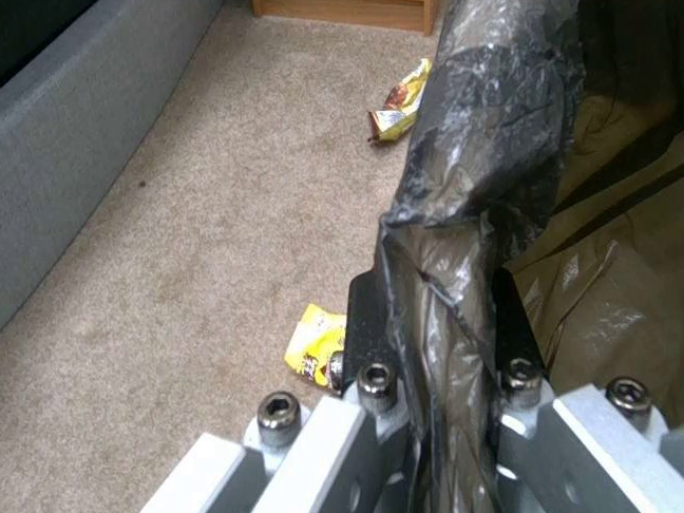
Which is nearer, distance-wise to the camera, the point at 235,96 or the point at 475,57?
the point at 475,57

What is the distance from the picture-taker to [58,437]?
52.5 cm

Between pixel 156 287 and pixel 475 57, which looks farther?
pixel 156 287

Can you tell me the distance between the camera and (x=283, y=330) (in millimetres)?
568

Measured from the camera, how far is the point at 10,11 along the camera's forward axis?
582mm

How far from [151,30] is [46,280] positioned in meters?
0.303

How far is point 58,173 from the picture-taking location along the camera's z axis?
2.113 feet

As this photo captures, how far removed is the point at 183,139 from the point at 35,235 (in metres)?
0.211

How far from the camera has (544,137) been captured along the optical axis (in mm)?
111

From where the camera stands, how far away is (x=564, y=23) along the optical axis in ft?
0.370

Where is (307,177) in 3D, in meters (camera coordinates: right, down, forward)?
(-0.045, -0.080, 0.691)

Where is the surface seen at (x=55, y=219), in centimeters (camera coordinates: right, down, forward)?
(-35.0, -3.5, 64.9)

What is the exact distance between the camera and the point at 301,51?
855mm

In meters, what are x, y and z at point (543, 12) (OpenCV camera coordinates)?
(0.046, -0.042, 0.111)

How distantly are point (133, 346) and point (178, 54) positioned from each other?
41.0 centimetres

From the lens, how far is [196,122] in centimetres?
77.0

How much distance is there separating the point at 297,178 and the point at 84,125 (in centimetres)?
27.2

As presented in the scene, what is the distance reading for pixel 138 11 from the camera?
28.66 inches

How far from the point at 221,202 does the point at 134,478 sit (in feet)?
0.916

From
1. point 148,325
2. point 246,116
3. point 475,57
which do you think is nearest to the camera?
point 475,57

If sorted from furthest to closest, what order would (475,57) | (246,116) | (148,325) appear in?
1. (246,116)
2. (148,325)
3. (475,57)

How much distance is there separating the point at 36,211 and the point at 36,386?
0.533 feet

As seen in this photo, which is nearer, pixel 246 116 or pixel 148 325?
pixel 148 325
